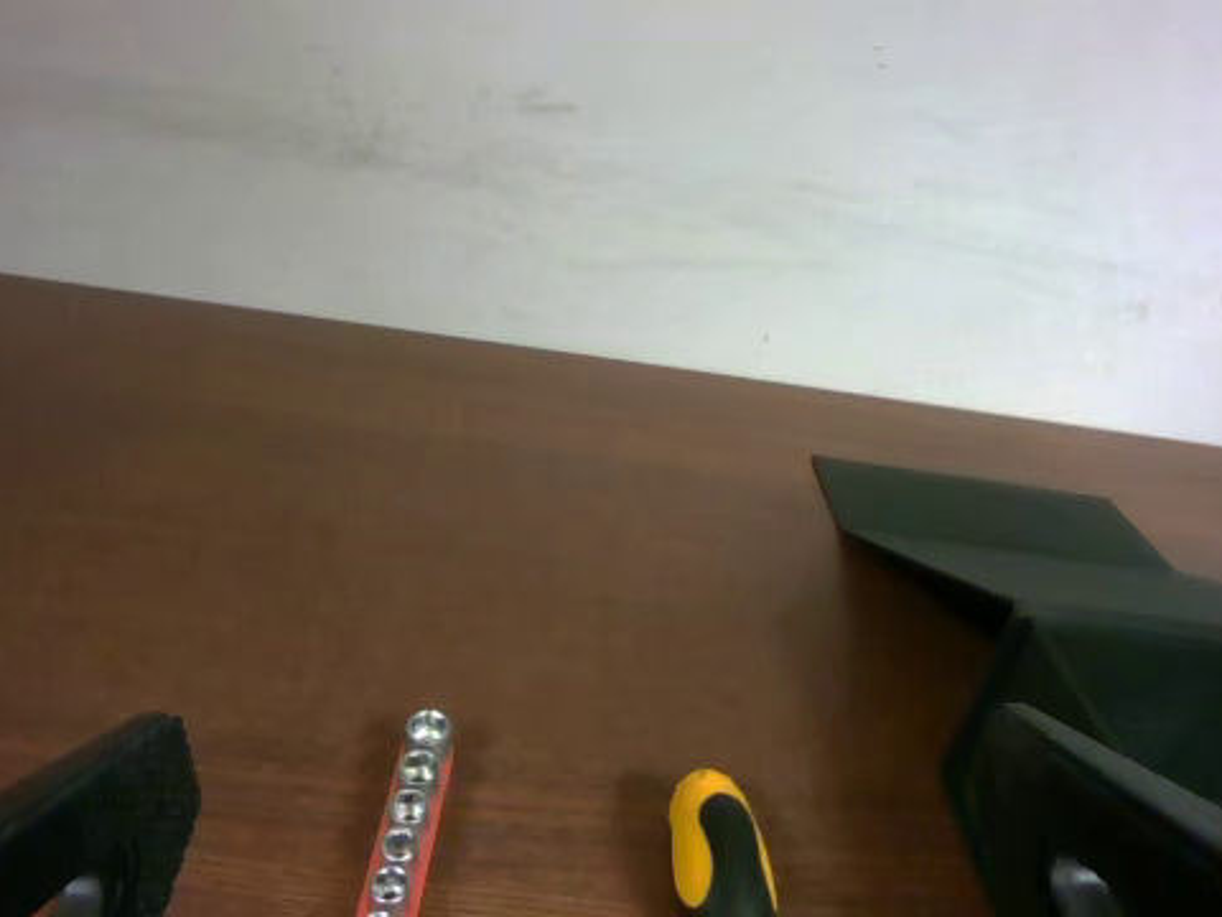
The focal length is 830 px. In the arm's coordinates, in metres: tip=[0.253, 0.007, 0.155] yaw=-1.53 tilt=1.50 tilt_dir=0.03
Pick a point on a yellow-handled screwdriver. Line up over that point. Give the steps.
Yellow-handled screwdriver: at (721, 854)
Spot straight below the gripper: below the image
Offset right in the image ≈ 0.061 m
Offset up in the image ≈ 0.087 m
Image right, in the arm's axes = (cos(yaw), sin(yaw)) = (cos(-1.53), sin(-1.53)) = (0.041, -0.999)
Image up, in the arm's axes = (-sin(yaw), cos(yaw)) = (0.999, 0.041)
Move = offset right · image right + offset up · image up = 0.061 · (0.041, -0.999) + 0.087 · (0.999, 0.041) = (0.089, -0.057) m
Target = tip + move = (0.253, 0.007) + (0.089, -0.057) = (0.342, -0.050) m
Distance to move = √(0.089² + (-0.057)²) = 0.106 m
Lined up before the move (within 0.02 m)? 0.106 ≥ 0.02, so no
